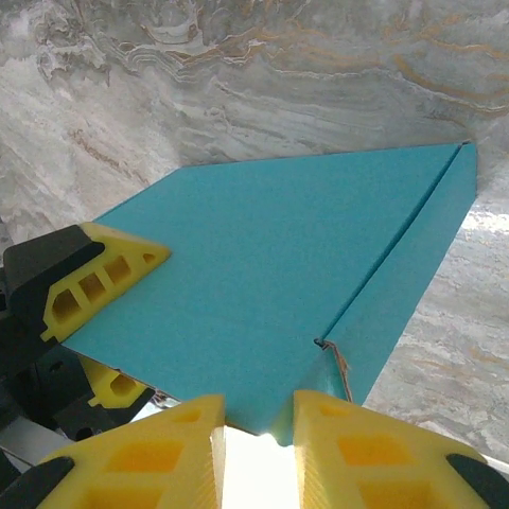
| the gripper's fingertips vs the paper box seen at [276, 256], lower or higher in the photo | lower |
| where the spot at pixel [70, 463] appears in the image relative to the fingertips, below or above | below |
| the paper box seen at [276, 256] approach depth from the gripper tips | 6.3 centimetres |
